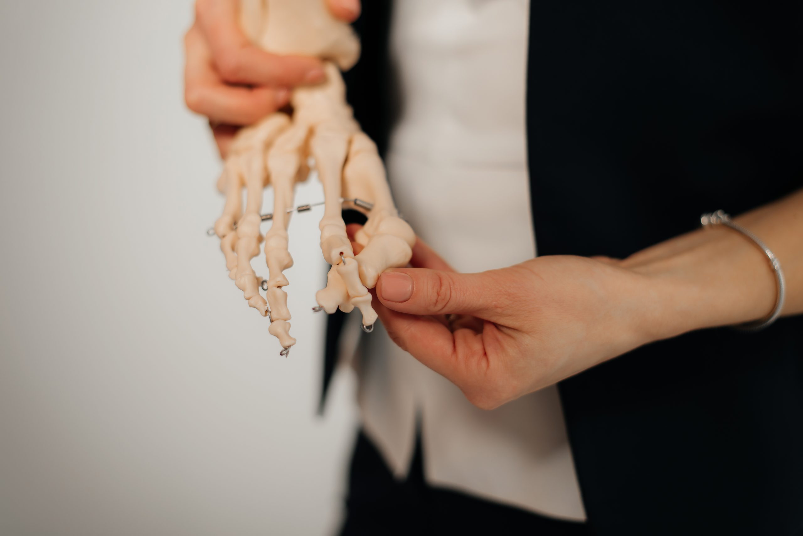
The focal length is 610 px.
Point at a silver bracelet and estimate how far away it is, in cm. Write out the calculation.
Pixel: (773, 262)
Endpoints: (723, 210), (779, 315)
Apparent size = √((779 - 723)² + (315 - 210)²) = 119 px
True size ≈ 5.8 cm
Depth = focal length × true size / apparent size = 610 × 5.8 / 119 = 29.7 cm
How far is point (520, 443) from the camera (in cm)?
35.7
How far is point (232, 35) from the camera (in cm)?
32.8
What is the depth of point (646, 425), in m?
0.314
